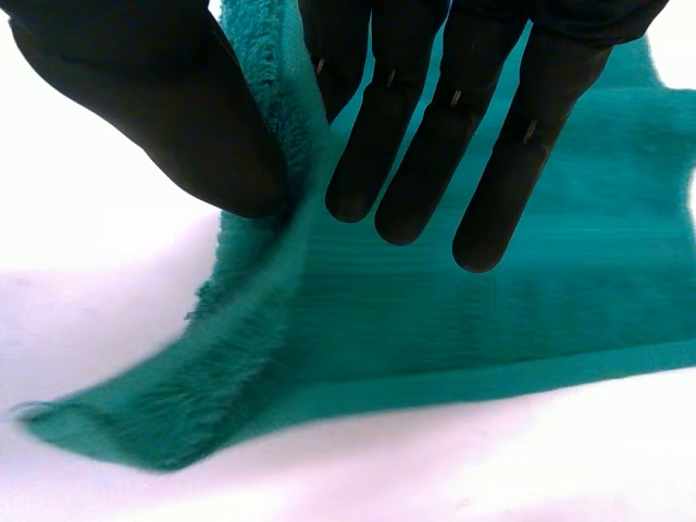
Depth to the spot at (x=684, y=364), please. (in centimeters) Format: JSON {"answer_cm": 25.0}
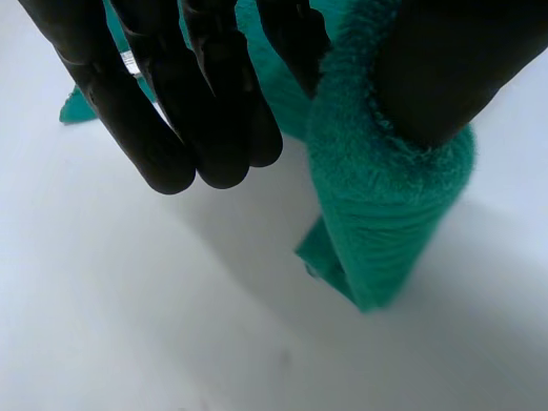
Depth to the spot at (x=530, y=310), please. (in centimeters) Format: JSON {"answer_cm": 14.2}
